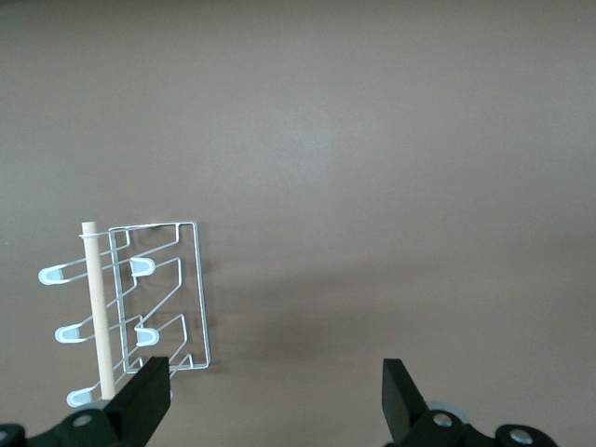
What depth does the camera see the surface at (317, 243) at?
A) 1174 mm
B) 535 mm
B
Find the depth of the surface at (411, 84).
A) 317 mm
B) 195 mm
C) 514 mm
C
What distance is the surface at (117, 112) from the camera at?
A) 519 mm
B) 113 mm
C) 243 mm
D) 53 mm
A
